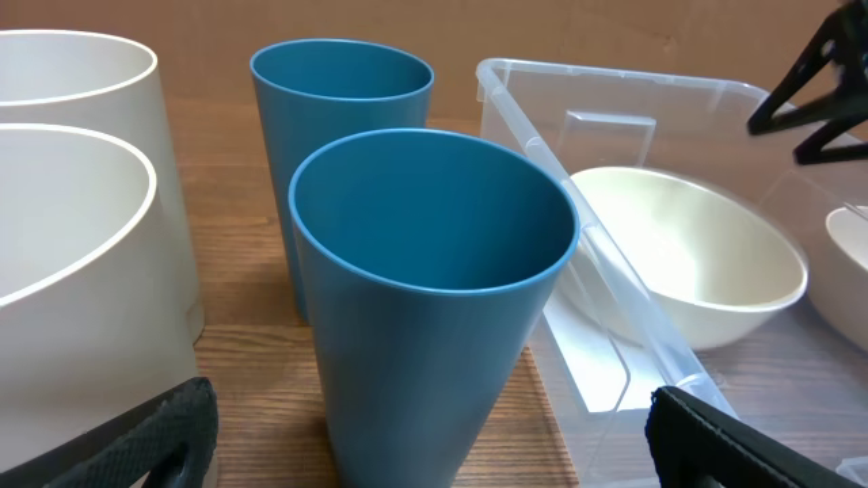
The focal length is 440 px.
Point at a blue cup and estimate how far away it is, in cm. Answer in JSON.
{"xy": [436, 222], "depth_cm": 19.8}
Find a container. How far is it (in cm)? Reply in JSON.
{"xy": [586, 117], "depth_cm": 40.4}
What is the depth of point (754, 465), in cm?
6.4
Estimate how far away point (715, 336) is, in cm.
26.9
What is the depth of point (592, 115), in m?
0.406
